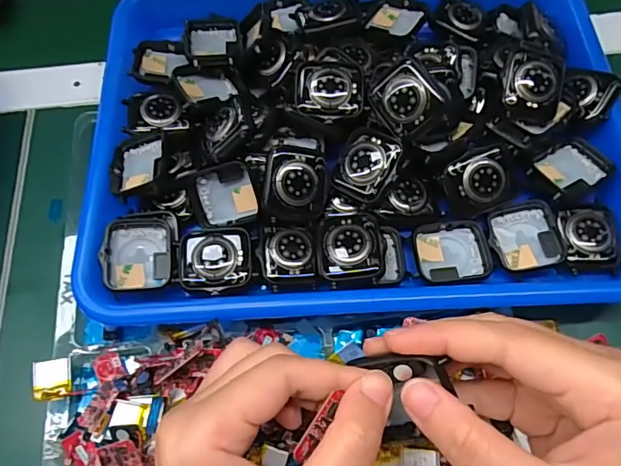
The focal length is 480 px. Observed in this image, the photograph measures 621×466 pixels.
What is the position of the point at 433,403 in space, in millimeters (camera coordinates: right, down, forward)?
(44, 60, 170)

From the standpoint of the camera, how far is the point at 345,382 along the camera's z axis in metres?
0.177

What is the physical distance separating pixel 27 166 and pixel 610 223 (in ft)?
1.258

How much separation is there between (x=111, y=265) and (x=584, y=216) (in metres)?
0.271

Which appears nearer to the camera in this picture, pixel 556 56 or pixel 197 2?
pixel 556 56

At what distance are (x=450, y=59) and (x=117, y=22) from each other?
22.4cm

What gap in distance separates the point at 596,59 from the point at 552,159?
3.25 inches

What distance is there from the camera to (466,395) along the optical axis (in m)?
0.197

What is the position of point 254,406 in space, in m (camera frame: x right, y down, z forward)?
(-0.019, 0.059, 0.164)

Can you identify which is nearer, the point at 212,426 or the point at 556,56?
the point at 212,426

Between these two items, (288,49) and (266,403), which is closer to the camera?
(266,403)

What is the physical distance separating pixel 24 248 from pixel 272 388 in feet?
0.781

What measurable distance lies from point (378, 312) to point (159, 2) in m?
0.268

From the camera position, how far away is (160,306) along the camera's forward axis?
0.262m

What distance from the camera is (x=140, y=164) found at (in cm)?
29.4

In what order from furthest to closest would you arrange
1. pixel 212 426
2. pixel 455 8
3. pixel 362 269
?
1. pixel 455 8
2. pixel 362 269
3. pixel 212 426

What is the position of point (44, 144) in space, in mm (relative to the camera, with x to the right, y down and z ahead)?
(-199, -66, 360)

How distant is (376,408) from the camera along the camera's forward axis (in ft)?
0.559

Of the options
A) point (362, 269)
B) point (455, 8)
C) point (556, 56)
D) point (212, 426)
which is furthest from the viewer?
point (455, 8)

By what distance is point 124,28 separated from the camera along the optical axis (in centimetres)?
32.8

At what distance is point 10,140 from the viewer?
0.340 meters

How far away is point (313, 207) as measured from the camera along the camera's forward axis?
278 millimetres

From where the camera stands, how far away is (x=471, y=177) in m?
0.275
